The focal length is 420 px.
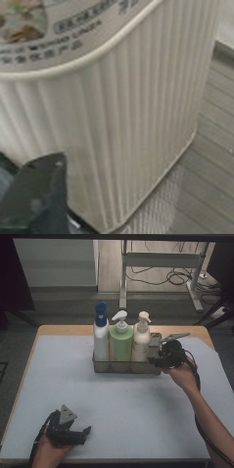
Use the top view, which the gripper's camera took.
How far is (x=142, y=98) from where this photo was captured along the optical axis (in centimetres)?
12.7

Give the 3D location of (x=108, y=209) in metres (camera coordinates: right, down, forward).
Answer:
(-0.003, 0.035, 0.156)

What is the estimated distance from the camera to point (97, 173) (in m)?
0.129

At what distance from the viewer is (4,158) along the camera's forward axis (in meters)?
0.123

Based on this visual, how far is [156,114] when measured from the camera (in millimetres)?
145

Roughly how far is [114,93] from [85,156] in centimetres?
1.9

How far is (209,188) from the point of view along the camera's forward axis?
198 millimetres

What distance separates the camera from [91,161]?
0.402 feet

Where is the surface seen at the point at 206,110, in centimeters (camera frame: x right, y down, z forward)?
(4.8, -0.3, 22.4)

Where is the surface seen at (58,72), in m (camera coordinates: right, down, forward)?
(-0.013, -0.010, 0.093)

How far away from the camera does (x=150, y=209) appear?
193 millimetres

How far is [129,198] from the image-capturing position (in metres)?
0.169

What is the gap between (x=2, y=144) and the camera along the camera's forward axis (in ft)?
0.350
